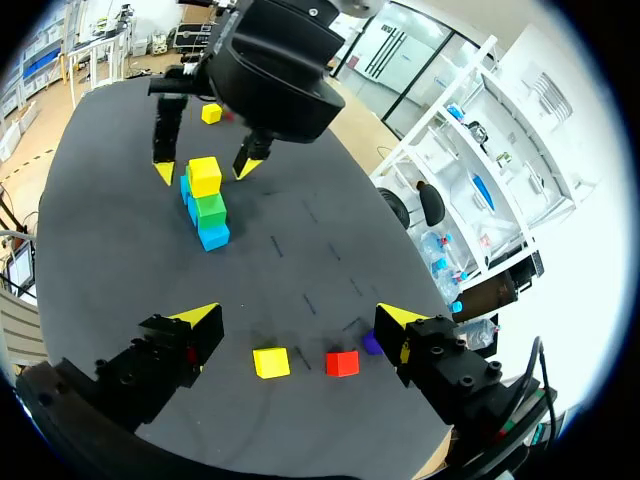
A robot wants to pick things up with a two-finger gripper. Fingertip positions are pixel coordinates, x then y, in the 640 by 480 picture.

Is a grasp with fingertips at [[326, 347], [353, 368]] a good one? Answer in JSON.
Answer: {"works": true}

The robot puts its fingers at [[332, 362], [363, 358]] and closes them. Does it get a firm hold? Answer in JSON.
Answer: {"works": false, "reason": "finger_hits_object"}

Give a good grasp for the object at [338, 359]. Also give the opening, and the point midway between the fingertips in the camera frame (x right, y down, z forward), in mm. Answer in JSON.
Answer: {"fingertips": [[323, 347], [351, 376]], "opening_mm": 60, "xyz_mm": [40, 165, 231]}

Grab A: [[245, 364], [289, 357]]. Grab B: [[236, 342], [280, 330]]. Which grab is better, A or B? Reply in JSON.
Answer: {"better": "A", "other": "slips"}

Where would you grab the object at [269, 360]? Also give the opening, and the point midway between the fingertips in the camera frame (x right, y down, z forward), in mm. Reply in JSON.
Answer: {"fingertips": [[245, 364], [289, 358]], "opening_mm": 52, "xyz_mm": [-43, 142, 201]}

